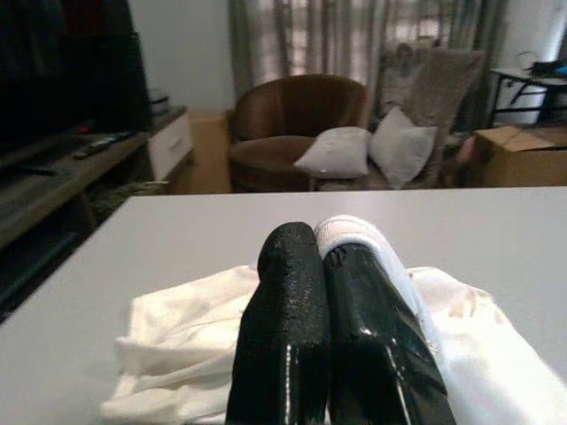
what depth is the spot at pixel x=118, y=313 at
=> 0.402m.
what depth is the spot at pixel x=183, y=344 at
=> 0.332m.
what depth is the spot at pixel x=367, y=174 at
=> 1.286m.
